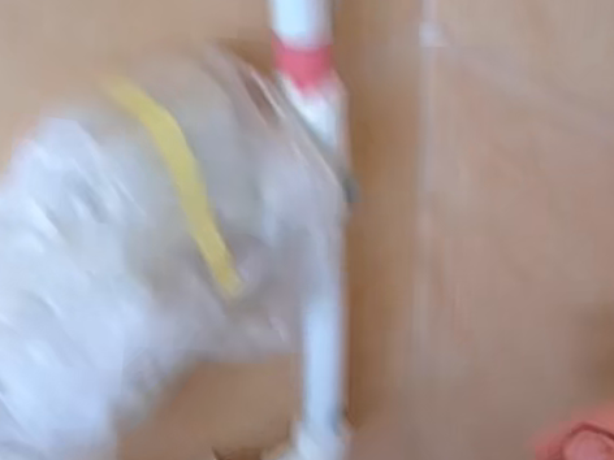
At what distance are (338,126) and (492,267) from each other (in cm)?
15.6

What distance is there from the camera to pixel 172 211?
0.959 feet

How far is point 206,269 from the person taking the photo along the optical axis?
1.008ft

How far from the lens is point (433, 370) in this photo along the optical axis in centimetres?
55.8

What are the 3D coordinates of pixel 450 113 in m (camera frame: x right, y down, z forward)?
(0.071, -0.057, 0.438)

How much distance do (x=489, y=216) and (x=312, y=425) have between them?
5.53 inches

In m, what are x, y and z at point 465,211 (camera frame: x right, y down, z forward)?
(0.083, -0.010, 0.461)

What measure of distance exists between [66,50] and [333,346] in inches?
7.40

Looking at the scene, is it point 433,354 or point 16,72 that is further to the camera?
point 433,354

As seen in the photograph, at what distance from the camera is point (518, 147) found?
40.4 centimetres

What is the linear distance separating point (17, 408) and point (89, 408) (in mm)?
22

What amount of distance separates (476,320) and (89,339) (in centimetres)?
26.5

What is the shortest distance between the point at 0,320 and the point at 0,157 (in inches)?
2.21

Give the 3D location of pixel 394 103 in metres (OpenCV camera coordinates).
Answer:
(0.046, -0.066, 0.467)

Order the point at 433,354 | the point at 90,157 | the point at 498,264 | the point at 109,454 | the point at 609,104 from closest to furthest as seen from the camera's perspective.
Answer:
1. the point at 90,157
2. the point at 109,454
3. the point at 609,104
4. the point at 498,264
5. the point at 433,354

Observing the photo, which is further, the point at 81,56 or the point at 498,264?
the point at 498,264

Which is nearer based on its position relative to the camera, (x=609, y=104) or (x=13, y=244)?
(x=13, y=244)

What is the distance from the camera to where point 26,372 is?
0.29 m

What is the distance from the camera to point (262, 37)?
336mm

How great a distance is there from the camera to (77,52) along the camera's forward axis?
30.6cm

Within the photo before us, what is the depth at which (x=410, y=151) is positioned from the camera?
1.569 feet

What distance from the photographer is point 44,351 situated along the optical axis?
0.941 ft

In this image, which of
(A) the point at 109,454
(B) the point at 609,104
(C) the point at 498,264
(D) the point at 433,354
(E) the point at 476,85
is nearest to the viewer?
(A) the point at 109,454
